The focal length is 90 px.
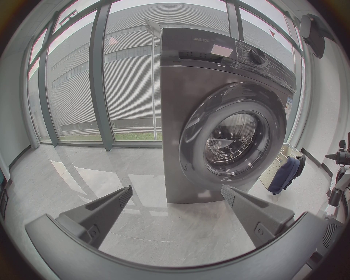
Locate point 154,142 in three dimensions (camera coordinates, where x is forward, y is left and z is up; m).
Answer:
(1.172, 0.249, -0.036)

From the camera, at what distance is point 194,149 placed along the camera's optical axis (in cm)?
30.9

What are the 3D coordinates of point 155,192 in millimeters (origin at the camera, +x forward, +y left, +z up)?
(641, 139, -386)

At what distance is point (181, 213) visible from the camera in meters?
0.51

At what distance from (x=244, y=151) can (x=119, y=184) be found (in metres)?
0.91

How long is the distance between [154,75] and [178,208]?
116.2 centimetres

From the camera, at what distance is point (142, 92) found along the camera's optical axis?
0.91m

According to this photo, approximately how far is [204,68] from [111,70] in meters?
1.10

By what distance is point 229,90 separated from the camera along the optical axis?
0.24m

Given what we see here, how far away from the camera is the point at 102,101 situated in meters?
0.88

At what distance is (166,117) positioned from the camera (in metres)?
0.29

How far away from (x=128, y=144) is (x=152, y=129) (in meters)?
0.37

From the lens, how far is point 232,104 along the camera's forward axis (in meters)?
0.26

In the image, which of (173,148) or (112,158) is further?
(112,158)

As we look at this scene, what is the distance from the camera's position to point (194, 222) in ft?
1.48

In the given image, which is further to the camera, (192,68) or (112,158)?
(112,158)

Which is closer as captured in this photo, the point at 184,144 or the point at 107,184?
the point at 184,144

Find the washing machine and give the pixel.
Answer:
(226,120)
